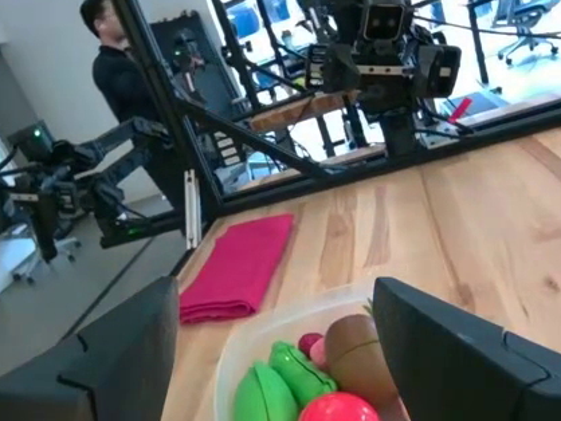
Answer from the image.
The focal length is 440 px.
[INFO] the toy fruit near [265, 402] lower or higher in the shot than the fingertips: Lower
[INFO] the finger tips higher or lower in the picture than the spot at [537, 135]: Lower
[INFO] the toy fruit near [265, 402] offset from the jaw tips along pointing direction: 15.1 cm
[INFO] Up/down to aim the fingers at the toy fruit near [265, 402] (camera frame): Down
